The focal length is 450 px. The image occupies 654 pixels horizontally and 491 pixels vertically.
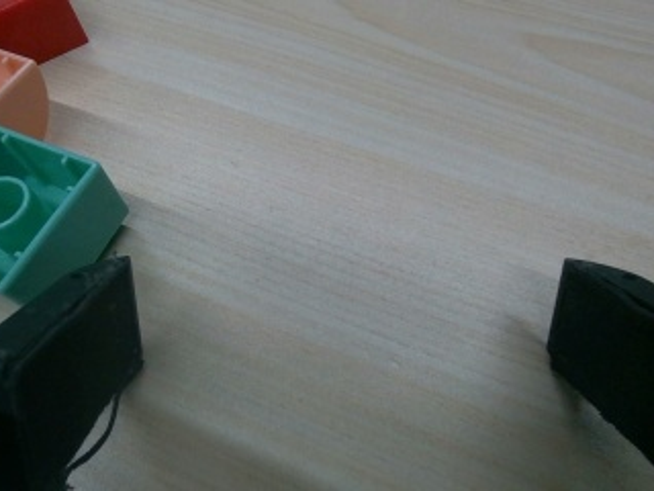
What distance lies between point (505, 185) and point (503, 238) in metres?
0.017

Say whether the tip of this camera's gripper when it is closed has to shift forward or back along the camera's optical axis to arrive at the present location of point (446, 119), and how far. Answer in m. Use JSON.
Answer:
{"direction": "forward", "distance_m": 0.019}

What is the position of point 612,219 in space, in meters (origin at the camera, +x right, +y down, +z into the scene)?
(0.073, -0.007, 0.118)

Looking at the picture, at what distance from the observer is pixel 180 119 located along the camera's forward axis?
128 millimetres

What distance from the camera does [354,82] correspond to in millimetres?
137

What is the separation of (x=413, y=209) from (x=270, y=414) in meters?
0.061

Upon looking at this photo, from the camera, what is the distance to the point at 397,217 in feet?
0.379

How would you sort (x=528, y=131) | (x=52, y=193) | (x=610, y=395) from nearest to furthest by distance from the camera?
(x=610, y=395) → (x=52, y=193) → (x=528, y=131)

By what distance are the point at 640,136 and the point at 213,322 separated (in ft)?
0.425

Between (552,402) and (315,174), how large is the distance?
0.077 meters

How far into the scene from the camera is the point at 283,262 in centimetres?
10.8

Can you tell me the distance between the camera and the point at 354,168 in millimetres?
122

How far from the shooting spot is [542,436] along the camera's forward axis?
9.3 cm

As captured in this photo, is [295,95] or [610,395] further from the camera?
[295,95]

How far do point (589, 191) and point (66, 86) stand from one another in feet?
0.508

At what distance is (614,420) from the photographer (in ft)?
0.244

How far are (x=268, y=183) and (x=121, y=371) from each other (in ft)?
0.201

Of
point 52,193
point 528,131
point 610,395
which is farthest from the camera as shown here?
point 528,131

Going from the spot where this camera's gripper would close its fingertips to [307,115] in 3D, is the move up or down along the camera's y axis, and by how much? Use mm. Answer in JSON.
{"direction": "up", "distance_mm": 45}

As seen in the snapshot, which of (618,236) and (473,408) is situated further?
(618,236)

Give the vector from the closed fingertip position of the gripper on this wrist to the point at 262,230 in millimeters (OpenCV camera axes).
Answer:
(-19, -10, -1)

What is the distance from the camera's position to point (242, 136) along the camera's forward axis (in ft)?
0.413

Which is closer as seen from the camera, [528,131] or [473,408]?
[473,408]

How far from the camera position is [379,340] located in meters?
0.100

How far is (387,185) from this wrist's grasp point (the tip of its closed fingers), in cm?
2.7

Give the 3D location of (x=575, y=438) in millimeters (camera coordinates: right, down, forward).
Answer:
(51, 39, 93)

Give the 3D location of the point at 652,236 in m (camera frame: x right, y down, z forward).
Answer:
(0.082, -0.002, 0.116)
